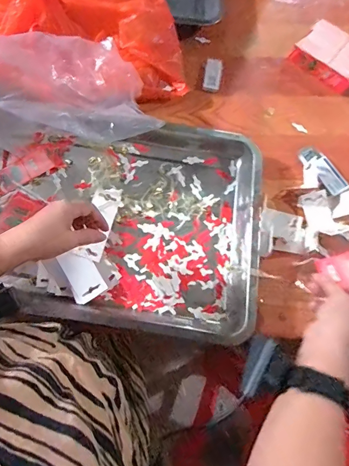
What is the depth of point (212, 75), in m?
0.694
